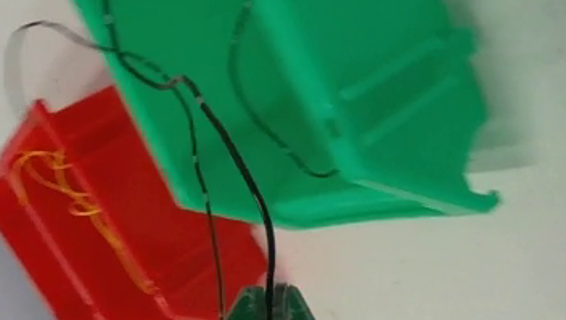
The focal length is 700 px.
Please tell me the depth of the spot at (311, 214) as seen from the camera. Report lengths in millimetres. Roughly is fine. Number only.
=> 308
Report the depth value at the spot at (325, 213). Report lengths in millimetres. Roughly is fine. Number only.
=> 302
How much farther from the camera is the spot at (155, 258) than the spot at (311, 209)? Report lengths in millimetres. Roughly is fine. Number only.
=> 82
